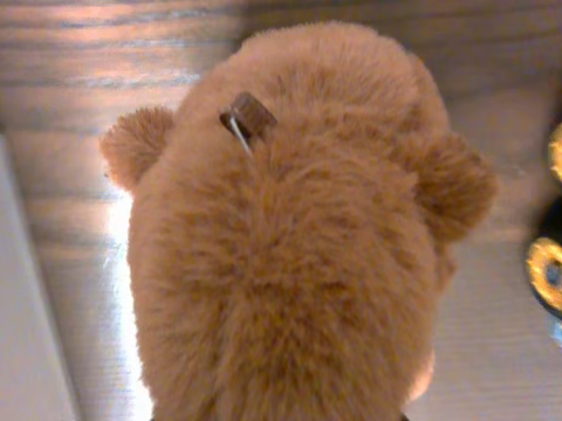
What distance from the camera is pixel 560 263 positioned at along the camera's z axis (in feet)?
0.415

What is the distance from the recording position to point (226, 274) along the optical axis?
64mm

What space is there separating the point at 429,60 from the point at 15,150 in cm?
15.0

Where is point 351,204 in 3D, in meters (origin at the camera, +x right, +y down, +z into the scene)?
(0.012, -0.001, 0.067)

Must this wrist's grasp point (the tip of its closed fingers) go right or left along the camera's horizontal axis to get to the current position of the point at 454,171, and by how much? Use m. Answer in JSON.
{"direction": "right", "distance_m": 0.034}

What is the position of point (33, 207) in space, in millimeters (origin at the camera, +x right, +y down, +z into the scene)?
(-95, -1, 146)

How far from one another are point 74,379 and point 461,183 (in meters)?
0.185

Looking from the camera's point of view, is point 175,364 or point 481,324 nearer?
point 175,364

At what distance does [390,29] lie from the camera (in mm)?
124

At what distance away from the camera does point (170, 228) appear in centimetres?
6.9

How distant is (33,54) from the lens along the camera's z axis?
0.126 metres

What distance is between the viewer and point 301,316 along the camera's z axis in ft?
0.195

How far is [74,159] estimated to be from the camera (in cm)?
13.9

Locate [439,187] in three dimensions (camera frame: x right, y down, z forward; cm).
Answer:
(3.1, -0.5, 7.5)

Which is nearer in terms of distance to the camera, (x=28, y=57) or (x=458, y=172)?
(x=458, y=172)

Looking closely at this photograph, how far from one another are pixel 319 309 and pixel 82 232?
12.3 cm

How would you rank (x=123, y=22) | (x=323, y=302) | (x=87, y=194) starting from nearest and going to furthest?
(x=323, y=302)
(x=123, y=22)
(x=87, y=194)

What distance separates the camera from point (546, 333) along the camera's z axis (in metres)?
0.168

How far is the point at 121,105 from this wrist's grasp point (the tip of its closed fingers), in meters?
0.098

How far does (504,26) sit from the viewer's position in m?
0.123

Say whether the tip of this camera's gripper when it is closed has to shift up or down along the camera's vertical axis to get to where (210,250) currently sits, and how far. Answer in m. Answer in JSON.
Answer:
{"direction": "up", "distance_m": 0.027}

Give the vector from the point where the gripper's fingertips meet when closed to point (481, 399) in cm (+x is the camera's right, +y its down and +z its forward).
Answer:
(9.7, 5.7, 8.6)

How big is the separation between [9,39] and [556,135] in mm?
192

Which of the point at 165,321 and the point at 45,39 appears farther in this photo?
the point at 45,39

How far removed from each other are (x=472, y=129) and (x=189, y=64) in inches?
4.01

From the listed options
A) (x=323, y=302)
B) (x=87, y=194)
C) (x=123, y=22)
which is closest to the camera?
(x=323, y=302)

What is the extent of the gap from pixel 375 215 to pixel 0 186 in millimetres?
143
